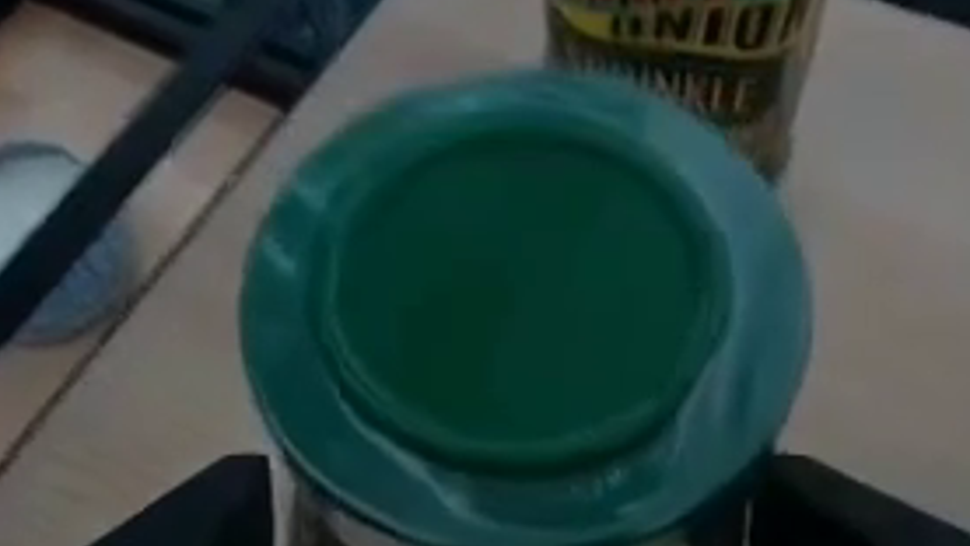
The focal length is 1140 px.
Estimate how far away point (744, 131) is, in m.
0.188
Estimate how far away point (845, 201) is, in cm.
21.2
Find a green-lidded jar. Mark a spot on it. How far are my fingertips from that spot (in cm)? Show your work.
Where the fingertips would meet: at (516, 502), depth ~ 10.9 cm
Green-lidded jar: at (523, 295), depth ~ 8.7 cm
Ahead = object depth - fingertip depth = 8.7 - 10.9 = -2.2 cm
Right of the fingertips ~ -0.2 cm
Down from the fingertips ~ -1.9 cm
Straight-line distance = sqrt(ahead**2 + right**2 + down**2) = sqrt((-2.2)**2 + (-0.2)**2 + (-1.9)**2) = 2.9 cm
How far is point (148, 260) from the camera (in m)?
0.400
